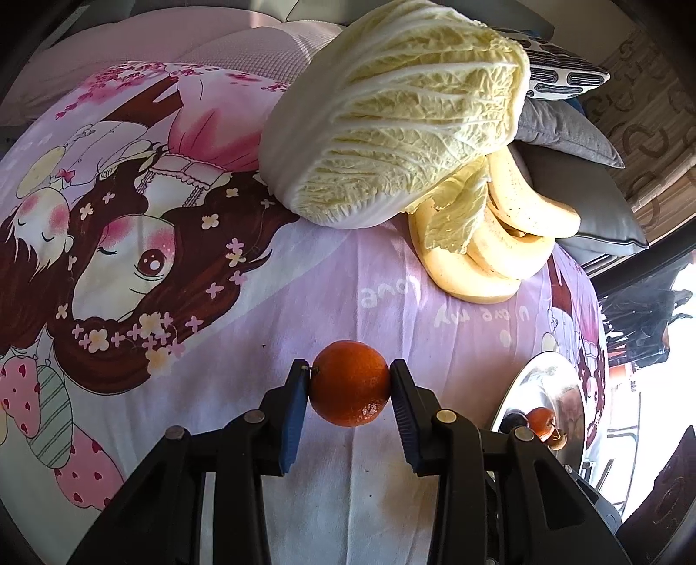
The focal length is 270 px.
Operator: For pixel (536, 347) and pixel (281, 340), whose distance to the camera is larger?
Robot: The more distant is pixel (536, 347).
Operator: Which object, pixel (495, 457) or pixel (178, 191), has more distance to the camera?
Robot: Probably pixel (178, 191).
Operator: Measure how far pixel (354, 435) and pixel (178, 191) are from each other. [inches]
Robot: Looks like 8.2 inches.
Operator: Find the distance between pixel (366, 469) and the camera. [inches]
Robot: Somewhere near 5.8 inches.
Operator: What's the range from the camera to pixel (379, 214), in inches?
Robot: About 6.0 inches.
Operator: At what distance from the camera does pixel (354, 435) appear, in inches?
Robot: It's about 6.0 inches away.
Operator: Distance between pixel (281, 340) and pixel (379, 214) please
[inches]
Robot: About 3.8 inches, straight-line.
